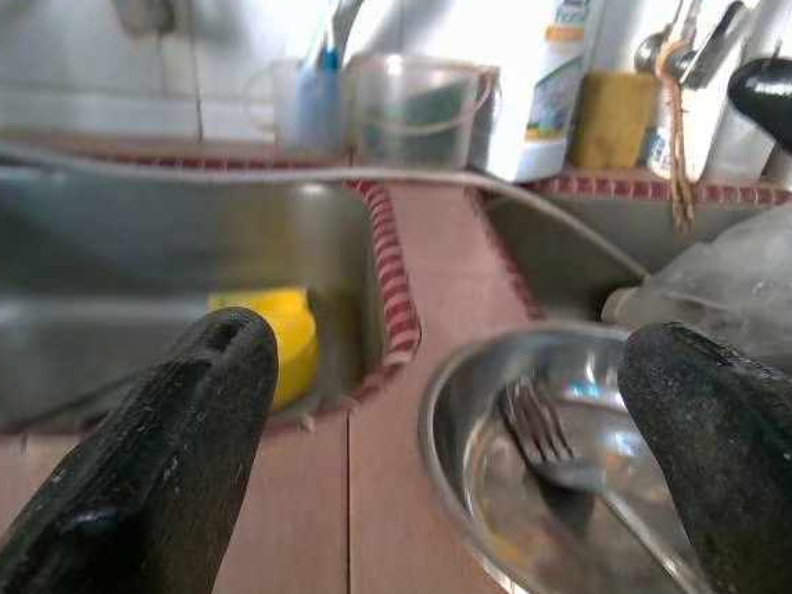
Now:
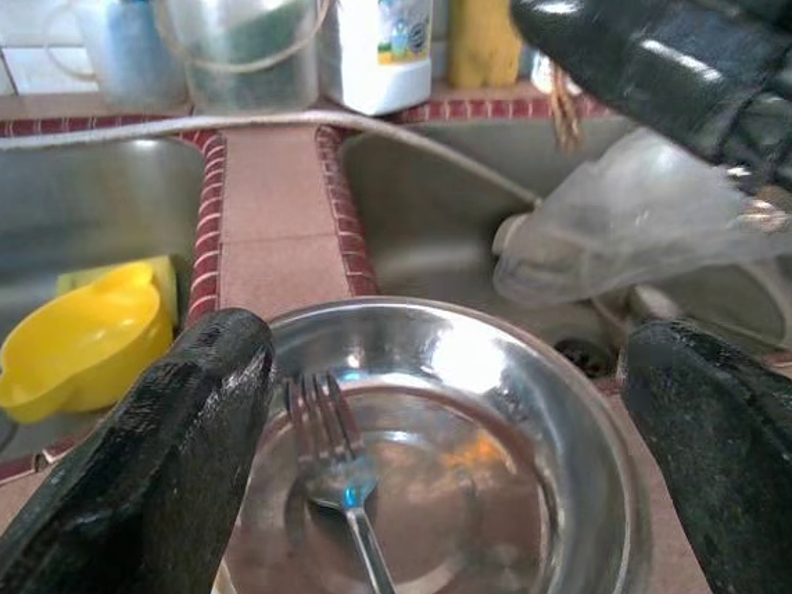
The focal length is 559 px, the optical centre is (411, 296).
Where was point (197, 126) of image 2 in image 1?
[362, 177]
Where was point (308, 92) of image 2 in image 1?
[461, 157]
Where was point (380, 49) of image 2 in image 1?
[529, 126]
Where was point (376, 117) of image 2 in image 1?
[515, 184]
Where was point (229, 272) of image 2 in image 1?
[420, 299]
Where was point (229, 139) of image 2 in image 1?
[391, 190]
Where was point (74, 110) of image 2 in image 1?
[251, 154]
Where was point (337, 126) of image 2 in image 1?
[481, 189]
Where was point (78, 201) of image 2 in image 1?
[243, 232]
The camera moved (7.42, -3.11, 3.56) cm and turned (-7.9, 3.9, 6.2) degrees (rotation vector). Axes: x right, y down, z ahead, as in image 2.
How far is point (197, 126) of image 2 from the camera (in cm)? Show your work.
Same point in image 1: (362, 177)
Lens distortion: small
With the camera's turn undone = (362, 177) rotated by (7.9, -3.9, -6.2) degrees = (303, 101)
Disparity in x = 303 - 197 = 106 px
Pixels from centre = 303 - 411 = -108 px
Depth = (focal length · move right - pixels from centre · move ahead) / disparity = (559 · 7.42 - (-108) · 3.56) / 106 = (4147.78 - (-384.48)) / 106 = 4532.26 / 106 = 42.8 cm
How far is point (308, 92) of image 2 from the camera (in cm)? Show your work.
Same point in image 1: (461, 157)
Lens distortion: small
With the camera's turn undone = (461, 157) rotated by (7.9, -3.9, -6.2) degrees = (404, 70)
Disparity in x = 404 - 308 = 96 px
Pixels from centre = 404 - 411 = -7 px
Depth = (focal length · move right - pixels from centre · move ahead) / disparity = (559 · 7.42 - (-7) · 3.56) / 96 = (4147.78 - (-24.92)) / 96 = 4172.7 / 96 = 43.5 cm
